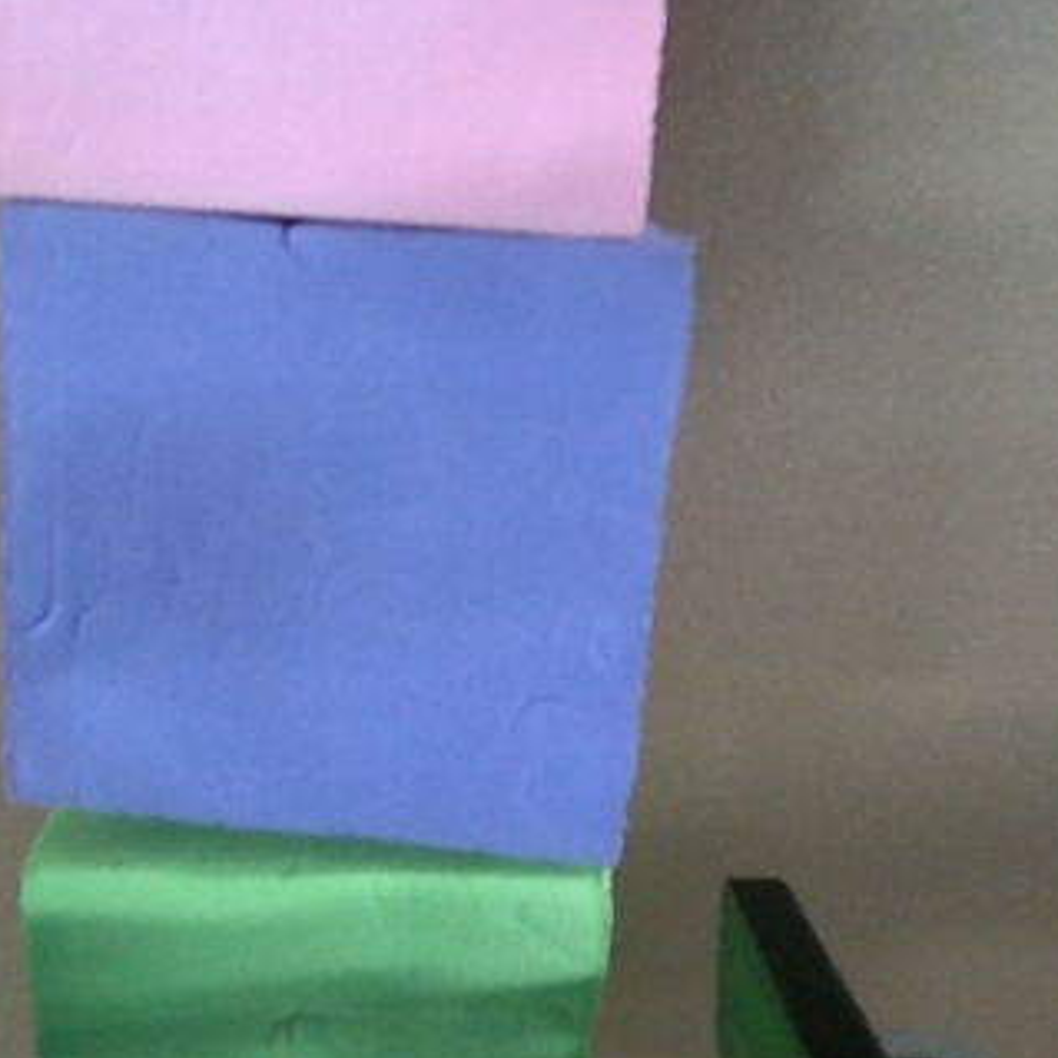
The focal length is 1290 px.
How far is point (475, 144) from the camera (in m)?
0.104
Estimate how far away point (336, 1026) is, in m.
0.129
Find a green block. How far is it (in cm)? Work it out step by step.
Position in the image: (306, 1036)
Edges: (38, 1024), (592, 1024)
Size in pixels = 592 - 38 = 554 px
Physical size ~ 5.6 cm
Depth = focal length * physical size / size in pixels = 1290 * 5.6 / 554 = 13.0 cm
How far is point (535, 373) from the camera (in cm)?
10.9
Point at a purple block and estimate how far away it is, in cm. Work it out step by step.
Position in the image: (336, 472)
Edges: (9, 519), (659, 552)
Size in pixels = sqrt((659 - 9)**2 + (552 - 519)**2) = 651 px
Physical size ~ 5.8 cm
Depth = focal length * physical size / size in pixels = 1290 * 5.8 / 651 = 11.5 cm
